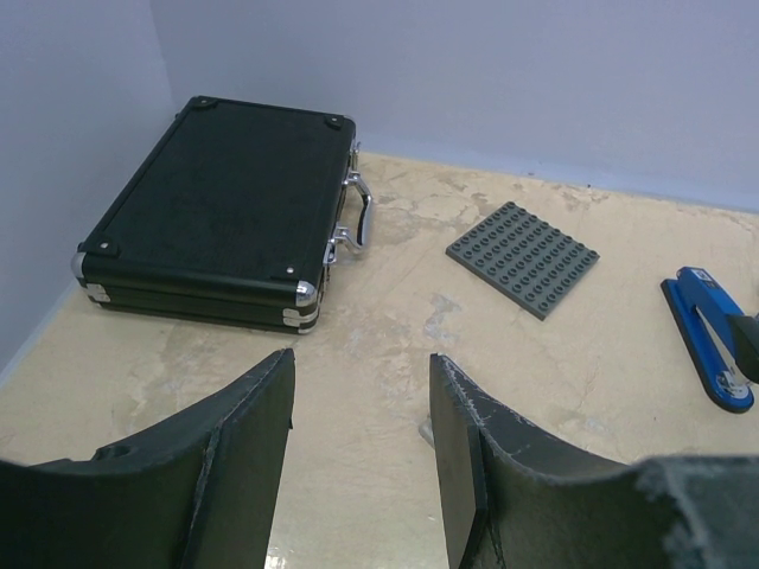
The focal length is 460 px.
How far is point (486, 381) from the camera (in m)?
0.411
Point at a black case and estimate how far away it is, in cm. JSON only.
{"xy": [222, 231], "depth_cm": 41.4}
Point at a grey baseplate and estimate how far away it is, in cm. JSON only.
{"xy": [515, 251], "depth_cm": 51.3}
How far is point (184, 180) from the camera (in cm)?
45.4
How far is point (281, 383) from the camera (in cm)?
12.6
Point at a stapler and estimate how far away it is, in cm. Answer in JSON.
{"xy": [720, 334], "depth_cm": 42.1}
